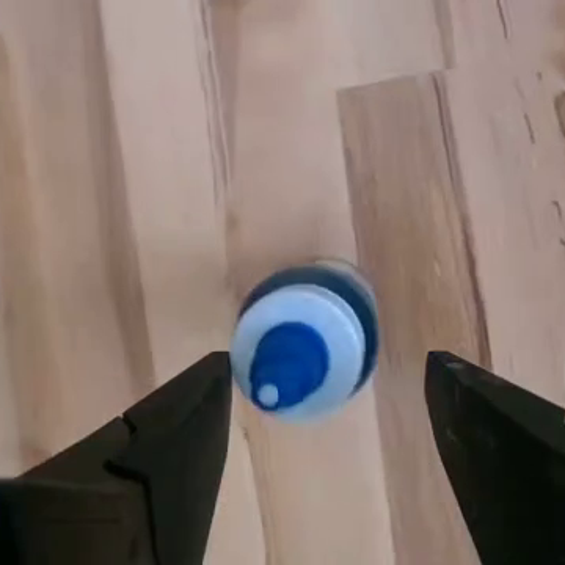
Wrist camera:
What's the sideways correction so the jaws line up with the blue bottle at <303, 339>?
7 millimeters left.

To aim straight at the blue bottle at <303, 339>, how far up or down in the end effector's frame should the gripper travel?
14 millimeters up.

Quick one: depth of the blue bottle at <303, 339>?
~92 millimeters.

